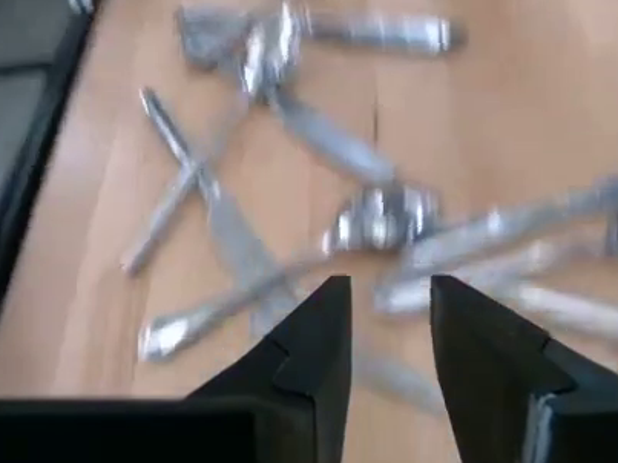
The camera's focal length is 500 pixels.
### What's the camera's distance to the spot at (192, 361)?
0.263 m.

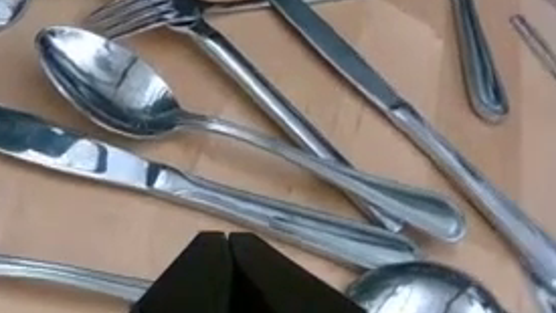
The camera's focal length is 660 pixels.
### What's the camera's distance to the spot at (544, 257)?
0.301 m.

